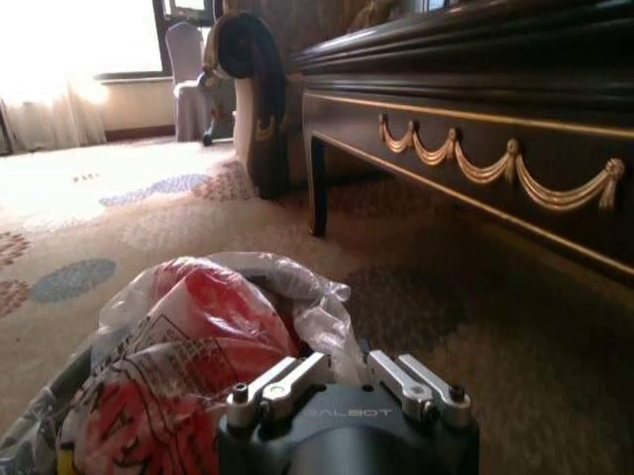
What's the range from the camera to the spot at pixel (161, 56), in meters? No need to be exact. 3.5
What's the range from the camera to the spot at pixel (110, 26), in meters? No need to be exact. 3.3
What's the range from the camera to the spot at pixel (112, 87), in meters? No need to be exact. 3.4
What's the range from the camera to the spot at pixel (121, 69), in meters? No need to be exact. 3.4
